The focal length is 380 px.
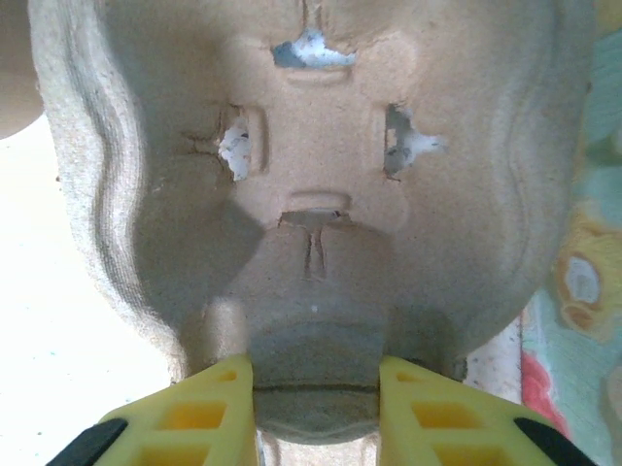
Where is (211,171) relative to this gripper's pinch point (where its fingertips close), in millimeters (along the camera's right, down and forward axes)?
(-28, -52, 7)

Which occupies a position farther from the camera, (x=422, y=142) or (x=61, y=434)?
(x=61, y=434)

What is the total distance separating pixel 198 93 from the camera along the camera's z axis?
94 millimetres

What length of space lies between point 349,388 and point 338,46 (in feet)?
0.292

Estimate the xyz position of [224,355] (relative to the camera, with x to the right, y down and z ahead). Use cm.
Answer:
(-2.0, 2.8, 8.9)

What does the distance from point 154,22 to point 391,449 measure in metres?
0.095

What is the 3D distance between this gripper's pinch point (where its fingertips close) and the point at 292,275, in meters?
0.026

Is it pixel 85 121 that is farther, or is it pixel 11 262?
pixel 11 262

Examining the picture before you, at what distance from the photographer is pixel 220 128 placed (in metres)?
0.105

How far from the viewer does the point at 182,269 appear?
0.091 metres

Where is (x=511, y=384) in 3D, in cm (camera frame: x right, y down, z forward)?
(7.5, 5.6, 14.2)

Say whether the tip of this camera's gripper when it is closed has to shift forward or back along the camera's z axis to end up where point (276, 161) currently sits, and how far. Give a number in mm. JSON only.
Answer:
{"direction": "forward", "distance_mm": 23}

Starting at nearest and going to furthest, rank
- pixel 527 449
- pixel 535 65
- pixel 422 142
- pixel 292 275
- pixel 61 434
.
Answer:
pixel 527 449 < pixel 535 65 < pixel 292 275 < pixel 422 142 < pixel 61 434

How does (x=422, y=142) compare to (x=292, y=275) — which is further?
(x=422, y=142)

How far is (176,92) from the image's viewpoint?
0.086 m

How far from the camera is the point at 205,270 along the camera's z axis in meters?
0.095

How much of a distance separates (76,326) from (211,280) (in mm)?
79

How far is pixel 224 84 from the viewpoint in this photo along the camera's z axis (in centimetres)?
10.5

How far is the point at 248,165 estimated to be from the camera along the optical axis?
4.58 inches

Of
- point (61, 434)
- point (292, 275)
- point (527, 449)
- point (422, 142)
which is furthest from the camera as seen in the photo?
point (61, 434)

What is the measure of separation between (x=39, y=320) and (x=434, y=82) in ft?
0.508

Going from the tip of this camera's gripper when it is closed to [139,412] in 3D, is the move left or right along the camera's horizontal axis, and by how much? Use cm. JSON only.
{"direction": "left", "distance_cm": 3.2}

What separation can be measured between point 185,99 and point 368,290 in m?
0.063

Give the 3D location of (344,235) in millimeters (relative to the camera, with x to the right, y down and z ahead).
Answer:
(9, 0, 108)

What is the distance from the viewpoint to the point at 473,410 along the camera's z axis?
0.067m

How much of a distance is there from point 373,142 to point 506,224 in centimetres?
4.7

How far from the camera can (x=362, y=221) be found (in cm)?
11.8
